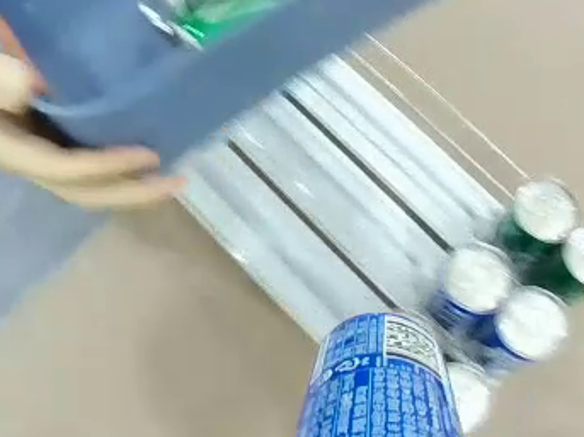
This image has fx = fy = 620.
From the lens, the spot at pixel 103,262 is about 599 millimeters away.
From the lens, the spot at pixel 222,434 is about 534 millimeters away.
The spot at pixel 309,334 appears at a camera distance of 555 millimeters.
